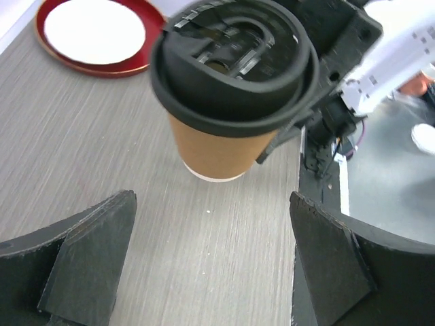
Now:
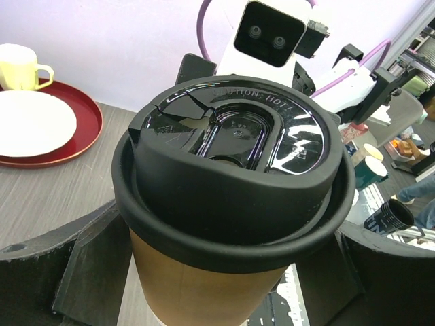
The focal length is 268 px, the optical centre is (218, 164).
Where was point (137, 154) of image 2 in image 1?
moved
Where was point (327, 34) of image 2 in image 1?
out of view
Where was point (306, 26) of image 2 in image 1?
out of view
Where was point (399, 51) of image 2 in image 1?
out of view
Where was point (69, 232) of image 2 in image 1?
on the gripper
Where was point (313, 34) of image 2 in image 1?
out of view
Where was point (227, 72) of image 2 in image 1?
out of view
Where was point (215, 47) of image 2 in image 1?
out of view
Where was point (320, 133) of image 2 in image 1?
moved
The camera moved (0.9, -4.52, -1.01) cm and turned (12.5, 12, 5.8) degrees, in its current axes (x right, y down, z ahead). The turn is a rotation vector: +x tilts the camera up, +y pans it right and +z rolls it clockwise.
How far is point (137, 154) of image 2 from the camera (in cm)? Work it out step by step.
Same point in image 1: it moved, so can't triangulate
Depth by eye ~ 8.4 cm
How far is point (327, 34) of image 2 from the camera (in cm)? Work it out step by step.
Same point in image 1: out of view, so can't triangulate
Depth by eye ~ 18.3 cm
